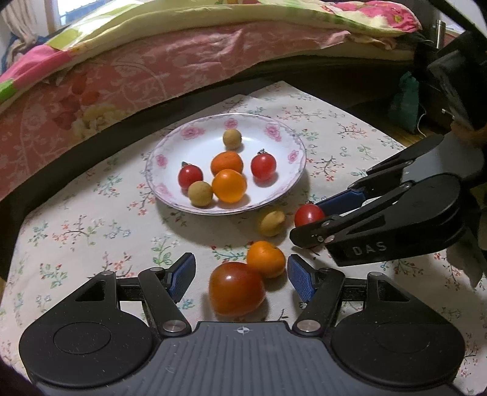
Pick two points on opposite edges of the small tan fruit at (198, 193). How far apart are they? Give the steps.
Real size ≈ 2.5 cm
Opposite edges: (187, 193), (212, 193)
Apparent size = 212 - 187 = 25 px
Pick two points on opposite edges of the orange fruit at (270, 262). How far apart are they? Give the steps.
Real size ≈ 3.2 cm
Opposite edges: (250, 246), (282, 272)
Apparent size = √((282 - 250)² + (272 - 246)²) = 41 px
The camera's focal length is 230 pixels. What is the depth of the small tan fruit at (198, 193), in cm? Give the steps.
Depth = focal length · real size / apparent size = 230 · 2.5 / 25 = 23.0 cm
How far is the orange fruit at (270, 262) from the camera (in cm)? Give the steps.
Depth = focal length · real size / apparent size = 230 · 3.2 / 41 = 18.0 cm
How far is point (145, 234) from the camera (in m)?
0.216
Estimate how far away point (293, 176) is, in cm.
21.7
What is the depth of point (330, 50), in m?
0.429
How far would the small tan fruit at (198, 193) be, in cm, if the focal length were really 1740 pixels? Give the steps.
Depth = focal length · real size / apparent size = 1740 · 2.5 / 25 = 174.0 cm
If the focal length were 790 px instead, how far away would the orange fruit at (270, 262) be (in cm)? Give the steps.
Depth = focal length · real size / apparent size = 790 · 3.2 / 41 = 61.7 cm
